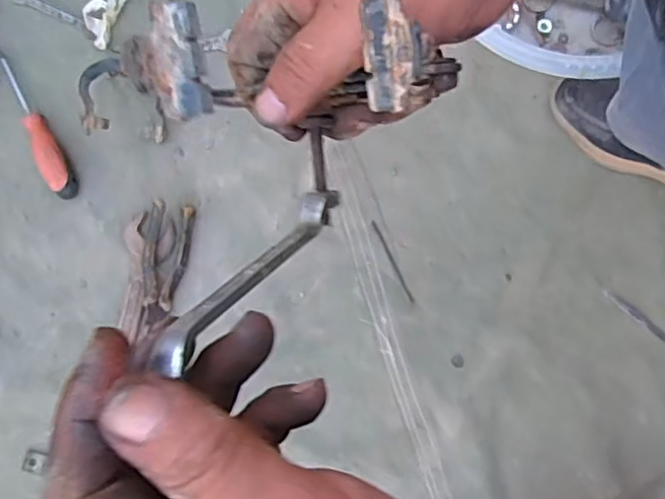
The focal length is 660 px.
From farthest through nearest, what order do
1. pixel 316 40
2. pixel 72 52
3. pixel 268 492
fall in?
1. pixel 72 52
2. pixel 316 40
3. pixel 268 492

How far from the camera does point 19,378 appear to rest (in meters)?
0.764

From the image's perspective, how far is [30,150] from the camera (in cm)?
78.4

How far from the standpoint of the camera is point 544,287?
2.352ft

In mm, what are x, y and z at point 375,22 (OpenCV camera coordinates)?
(13, -70, 202)

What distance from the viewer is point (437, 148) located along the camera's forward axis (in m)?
0.730

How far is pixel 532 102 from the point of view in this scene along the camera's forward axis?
0.744 metres

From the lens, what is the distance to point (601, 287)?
0.707 m

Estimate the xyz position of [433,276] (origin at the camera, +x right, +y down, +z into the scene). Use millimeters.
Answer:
(113, 30, 729)

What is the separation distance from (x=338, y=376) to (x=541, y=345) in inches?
8.80

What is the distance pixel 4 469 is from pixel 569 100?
2.417 feet

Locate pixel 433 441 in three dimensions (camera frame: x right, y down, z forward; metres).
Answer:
(0.109, 0.208, 0.704)

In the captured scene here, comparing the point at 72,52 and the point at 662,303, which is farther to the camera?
the point at 72,52

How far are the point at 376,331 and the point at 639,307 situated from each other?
0.288 m

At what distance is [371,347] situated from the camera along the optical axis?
0.714 meters

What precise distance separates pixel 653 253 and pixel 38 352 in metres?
0.705

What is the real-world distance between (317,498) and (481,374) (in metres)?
0.564

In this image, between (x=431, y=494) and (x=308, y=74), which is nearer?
(x=308, y=74)

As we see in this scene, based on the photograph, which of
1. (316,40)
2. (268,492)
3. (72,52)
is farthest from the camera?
(72,52)

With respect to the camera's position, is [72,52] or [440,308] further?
[72,52]

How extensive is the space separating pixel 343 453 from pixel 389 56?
1.922 feet

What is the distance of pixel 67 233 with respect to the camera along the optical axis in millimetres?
756

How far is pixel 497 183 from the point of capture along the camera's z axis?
734 millimetres
